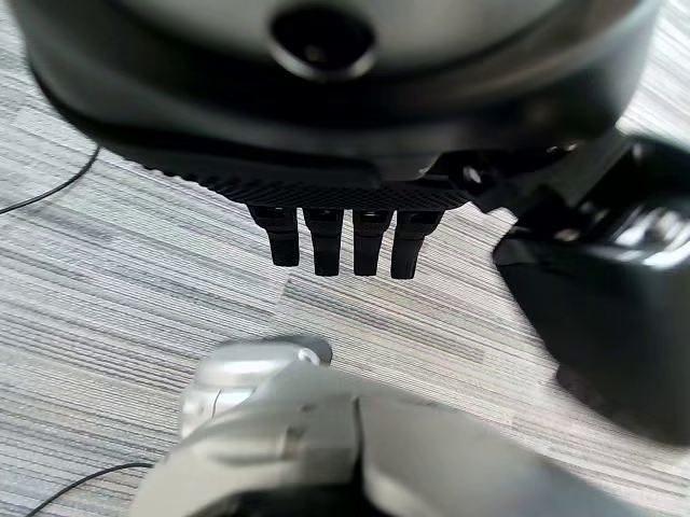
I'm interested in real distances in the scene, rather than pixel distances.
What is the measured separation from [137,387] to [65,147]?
14.96 inches

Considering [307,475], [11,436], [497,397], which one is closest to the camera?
[307,475]

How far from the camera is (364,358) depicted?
57.4 centimetres

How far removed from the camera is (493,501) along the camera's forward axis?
0.16m

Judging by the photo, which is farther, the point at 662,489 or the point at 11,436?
the point at 662,489

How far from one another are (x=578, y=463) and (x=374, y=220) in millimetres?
851

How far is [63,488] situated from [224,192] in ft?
2.14

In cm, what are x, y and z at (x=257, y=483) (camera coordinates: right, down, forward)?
(-4.9, 10.0, 15.5)

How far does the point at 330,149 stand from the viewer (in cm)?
5.7

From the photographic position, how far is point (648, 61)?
29.77 inches

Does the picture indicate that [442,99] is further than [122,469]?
No

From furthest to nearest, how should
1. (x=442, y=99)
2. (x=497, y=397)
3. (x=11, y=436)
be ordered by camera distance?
(x=497, y=397) → (x=11, y=436) → (x=442, y=99)

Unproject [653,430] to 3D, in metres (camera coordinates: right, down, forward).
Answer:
(0.075, 0.041, 0.083)

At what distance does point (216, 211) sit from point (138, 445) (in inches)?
14.89

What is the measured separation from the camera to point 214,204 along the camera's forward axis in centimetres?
53.3

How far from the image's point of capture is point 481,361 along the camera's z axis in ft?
2.07

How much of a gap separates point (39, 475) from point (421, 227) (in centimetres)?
67.4

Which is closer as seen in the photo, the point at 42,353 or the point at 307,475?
the point at 307,475

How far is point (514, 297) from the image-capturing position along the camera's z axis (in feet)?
0.24

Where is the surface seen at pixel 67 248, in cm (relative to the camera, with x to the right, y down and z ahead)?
(-43.8, -3.4, 48.7)

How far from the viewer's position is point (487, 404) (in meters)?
0.63

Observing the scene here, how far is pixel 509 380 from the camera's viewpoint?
642 mm

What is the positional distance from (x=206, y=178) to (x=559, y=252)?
7.3 centimetres
